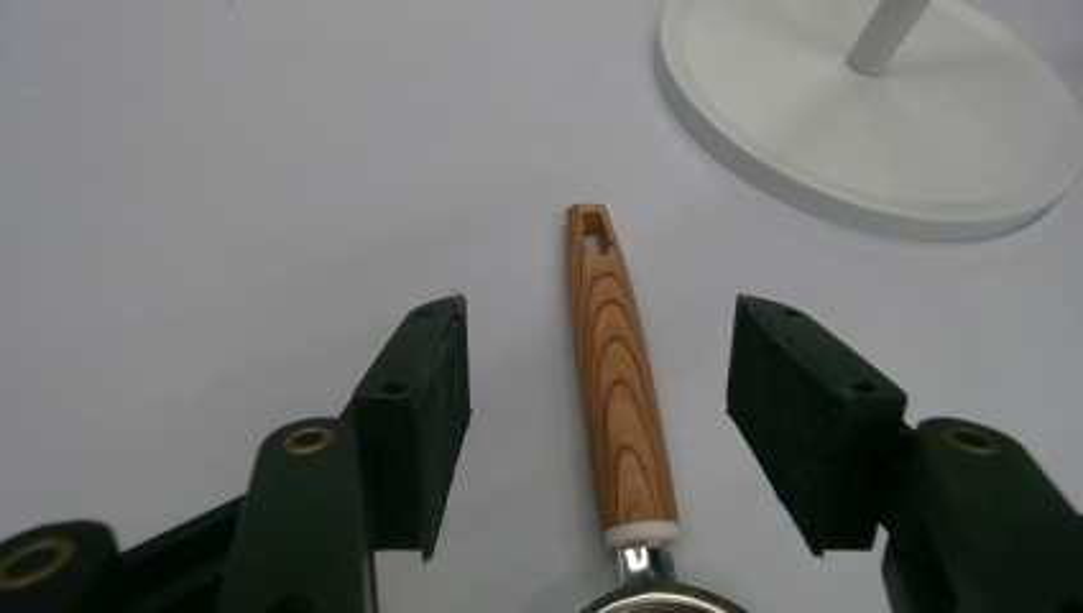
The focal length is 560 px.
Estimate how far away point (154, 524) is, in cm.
15.0
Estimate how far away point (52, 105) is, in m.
0.234
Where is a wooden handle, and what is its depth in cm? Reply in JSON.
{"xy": [629, 461], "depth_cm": 14.8}
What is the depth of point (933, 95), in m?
0.274
